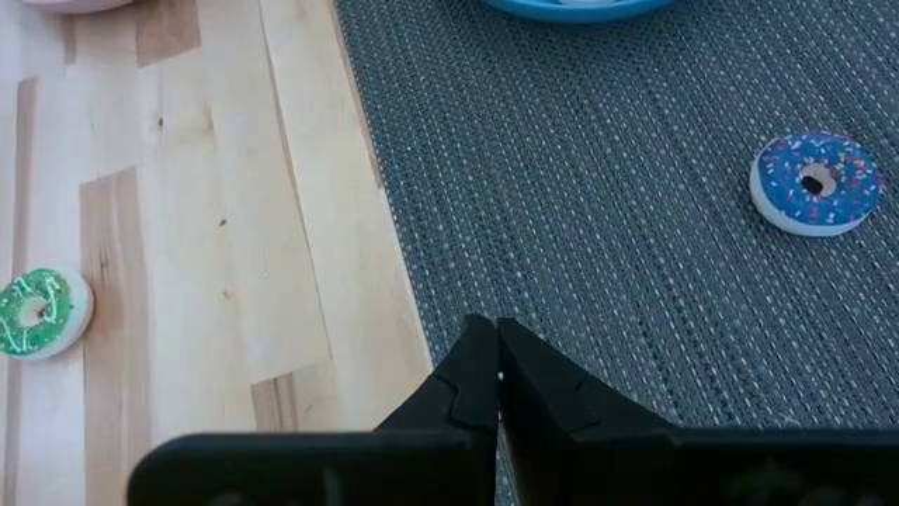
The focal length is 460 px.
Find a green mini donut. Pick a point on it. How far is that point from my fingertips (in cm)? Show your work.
Where the fingertips would meet: pixel (497, 337), depth ≈ 10.9 cm
Green mini donut: pixel (48, 295), depth ≈ 23.5 cm
Ahead = object depth - fingertip depth = 23.5 - 10.9 = 12.6 cm
Right of the fingertips ≈ -22.1 cm
Down from the fingertips ≈ 0.0 cm
Distance = √(ahead² + right² + down²) = √(12.6² + (-22.1)² + 0.0²) = 25.4 cm
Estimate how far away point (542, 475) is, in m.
0.070
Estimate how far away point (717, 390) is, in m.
0.196
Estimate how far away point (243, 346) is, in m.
0.230
